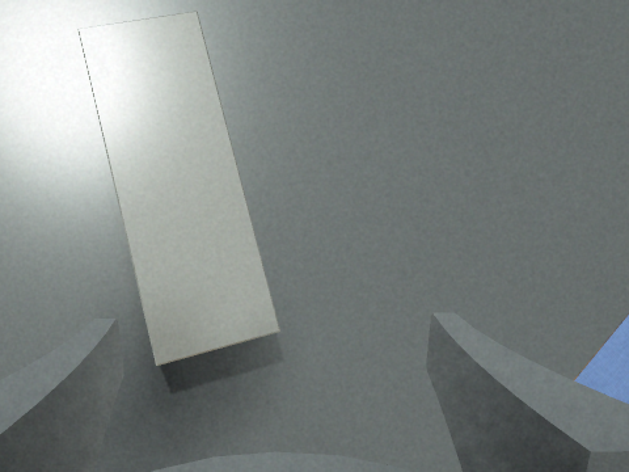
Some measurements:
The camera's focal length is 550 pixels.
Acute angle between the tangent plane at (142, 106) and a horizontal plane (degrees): 0
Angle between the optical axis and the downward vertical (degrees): 17
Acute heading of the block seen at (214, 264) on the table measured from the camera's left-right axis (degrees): 74
